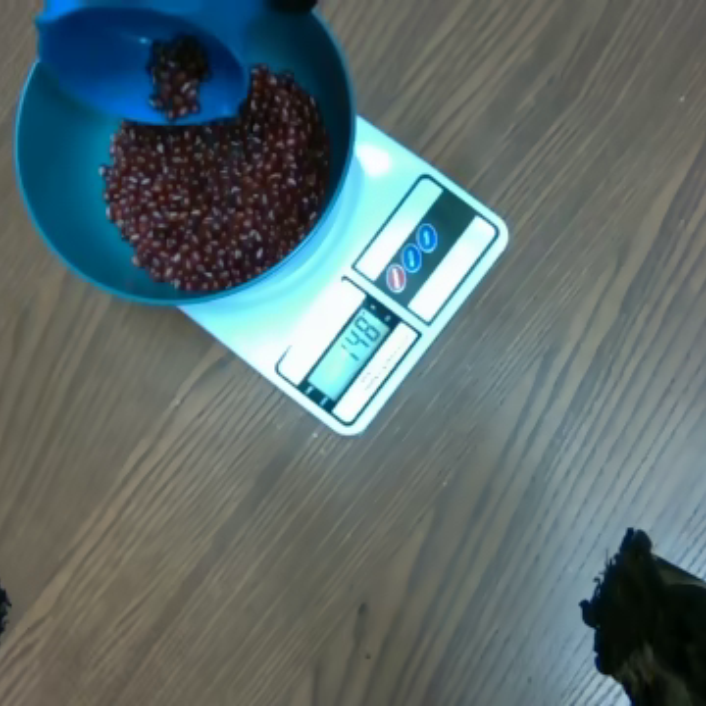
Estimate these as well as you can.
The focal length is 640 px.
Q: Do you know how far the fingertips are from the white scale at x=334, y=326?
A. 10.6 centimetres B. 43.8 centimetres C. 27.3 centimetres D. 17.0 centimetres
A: C.
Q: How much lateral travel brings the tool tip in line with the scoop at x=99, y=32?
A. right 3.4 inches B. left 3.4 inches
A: B.
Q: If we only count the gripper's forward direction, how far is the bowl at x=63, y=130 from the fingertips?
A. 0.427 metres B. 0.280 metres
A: B.
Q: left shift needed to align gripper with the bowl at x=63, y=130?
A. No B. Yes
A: B.
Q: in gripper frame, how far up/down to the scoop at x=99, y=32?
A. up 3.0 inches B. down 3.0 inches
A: A.
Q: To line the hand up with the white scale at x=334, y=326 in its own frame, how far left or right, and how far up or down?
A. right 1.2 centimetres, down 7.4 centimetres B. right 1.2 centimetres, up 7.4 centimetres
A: A.
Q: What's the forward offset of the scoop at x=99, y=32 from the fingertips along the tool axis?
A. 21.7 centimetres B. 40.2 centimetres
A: A.
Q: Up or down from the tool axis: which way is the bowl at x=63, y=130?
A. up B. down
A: A.
